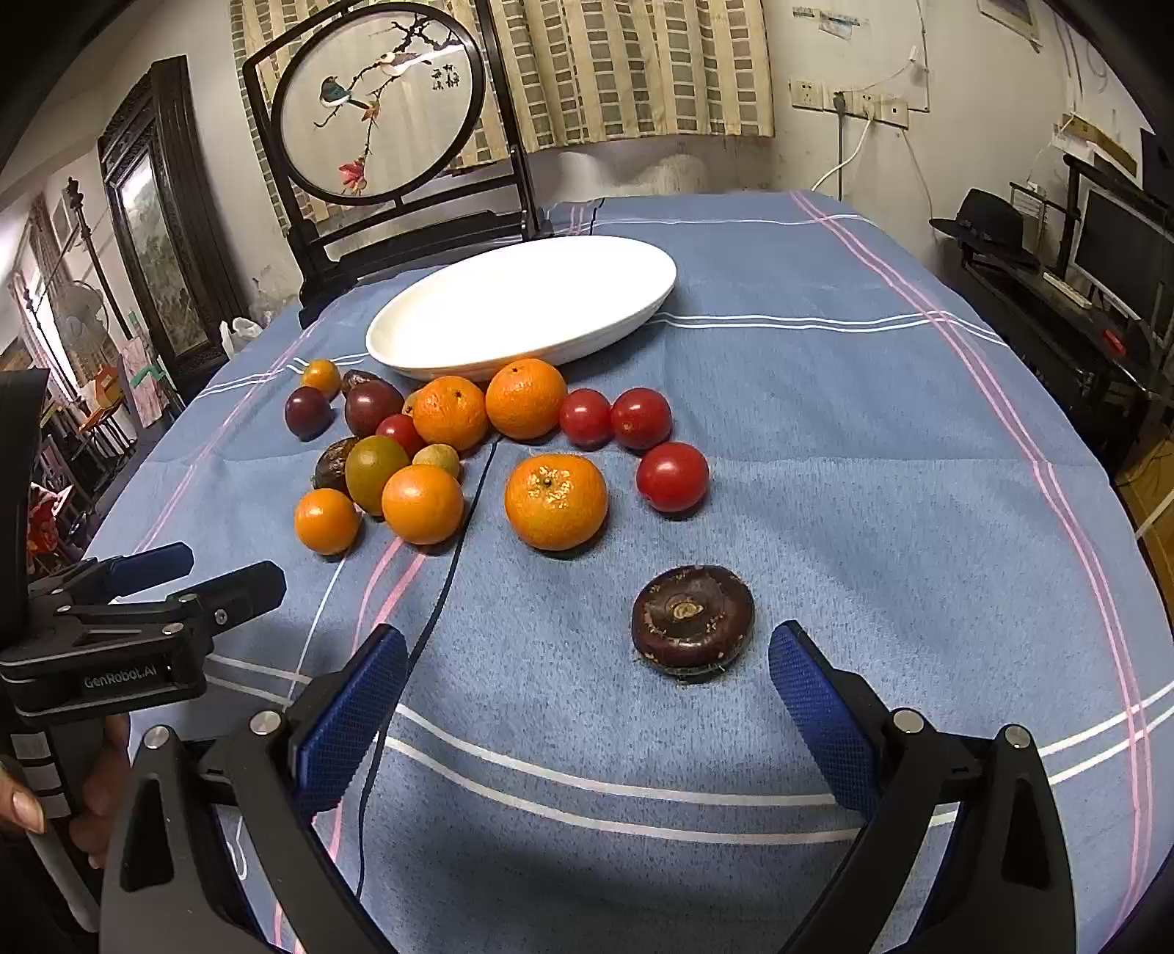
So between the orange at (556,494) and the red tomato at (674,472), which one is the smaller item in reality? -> the red tomato
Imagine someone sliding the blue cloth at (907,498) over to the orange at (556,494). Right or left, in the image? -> left
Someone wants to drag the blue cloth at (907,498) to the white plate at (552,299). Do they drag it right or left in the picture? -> left
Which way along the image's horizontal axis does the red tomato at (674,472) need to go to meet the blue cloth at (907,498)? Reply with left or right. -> right
